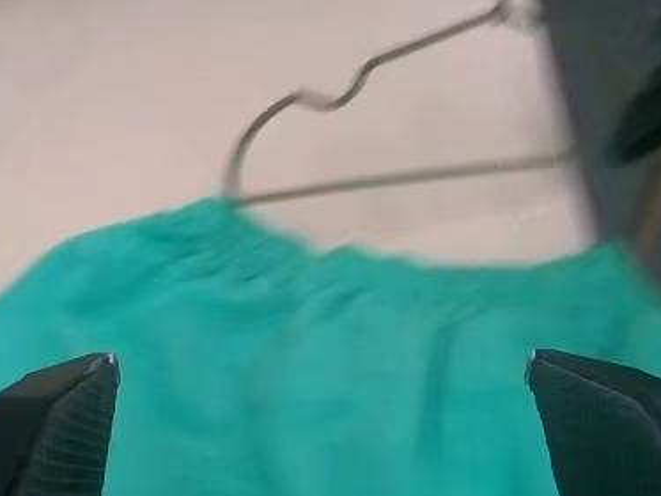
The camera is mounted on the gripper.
Guess how far the spot at (631, 330) is from the lens.
Options: 29.7 cm | 13.8 cm | 64.1 cm
Answer:
29.7 cm
Which is farther away in this picture, the spot at (555, 195) or the spot at (18, 443)?
Options: the spot at (555, 195) | the spot at (18, 443)
Answer:
the spot at (555, 195)
Of the spot at (100, 376) and the spot at (571, 197), which has the smaller depth?
Options: the spot at (100, 376) | the spot at (571, 197)
Answer:
the spot at (100, 376)
Depth to the spot at (328, 257), please.
Options: 23.2 cm | 34.1 cm
Answer:
34.1 cm
Measure how far the spot at (328, 257) and the spot at (18, 443) are from each other.
Options: 88.9 cm | 49.6 cm | 15.4 cm | 27.7 cm
Answer:
27.7 cm
Calculate the distance from the spot at (406, 241) to the spot at (571, 197).
Options: 19.5 cm | 9.6 cm
Answer:
9.6 cm
Please compute the straight-line distance between the spot at (555, 195) and the spot at (631, 330).
Options: 2.0 cm | 6.4 cm | 3.6 cm | 11.3 cm
Answer:
11.3 cm
Could you estimate how far the spot at (406, 241) is from the camera?
Options: 79.3 cm | 36.6 cm
Answer:
36.6 cm
